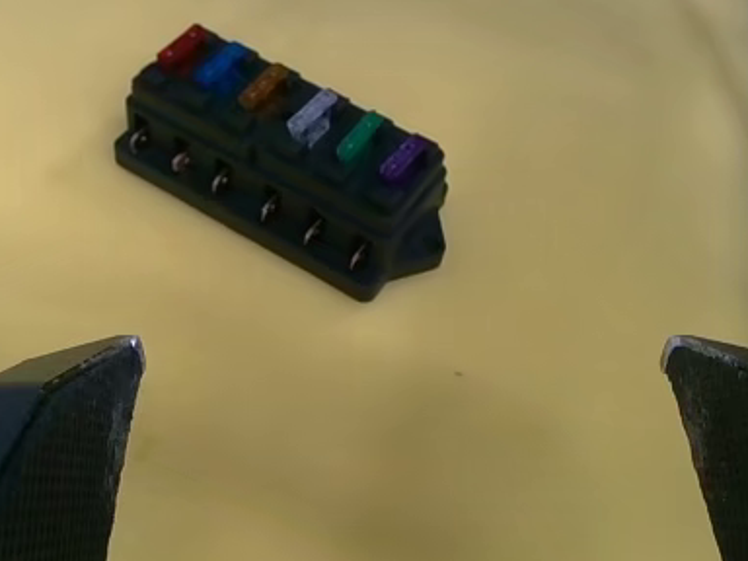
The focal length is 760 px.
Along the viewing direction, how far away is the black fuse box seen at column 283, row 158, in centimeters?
About 21.2 centimeters from the camera.
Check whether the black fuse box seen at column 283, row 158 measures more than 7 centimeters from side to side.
no
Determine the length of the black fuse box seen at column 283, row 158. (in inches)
around 4.0 inches
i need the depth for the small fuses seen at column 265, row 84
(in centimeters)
The camera is 21.9 centimeters from the small fuses seen at column 265, row 84.
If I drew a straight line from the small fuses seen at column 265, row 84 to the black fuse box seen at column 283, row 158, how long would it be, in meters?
approx 0.024 meters
